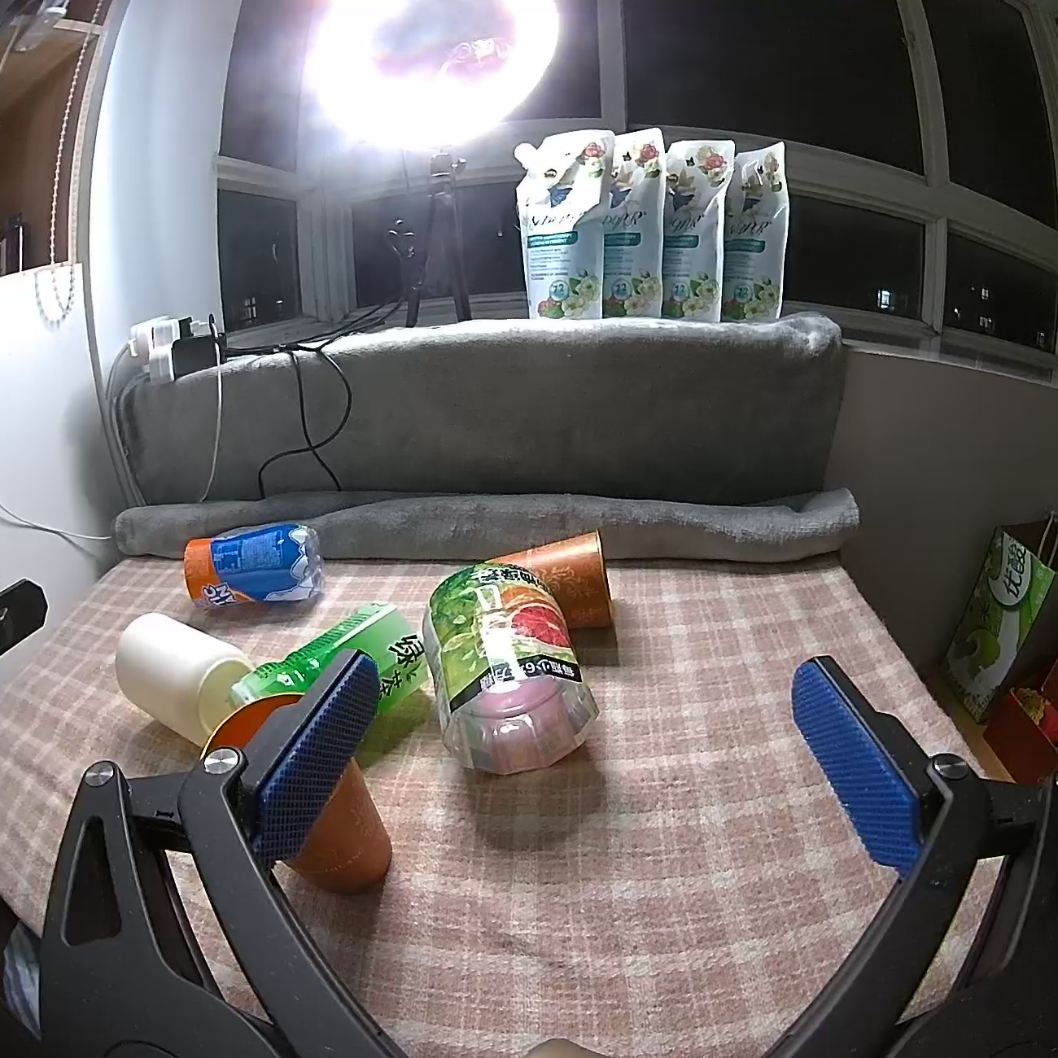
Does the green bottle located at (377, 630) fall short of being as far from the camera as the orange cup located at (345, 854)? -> no
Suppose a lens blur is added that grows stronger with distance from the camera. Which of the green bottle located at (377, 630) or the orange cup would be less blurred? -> the orange cup
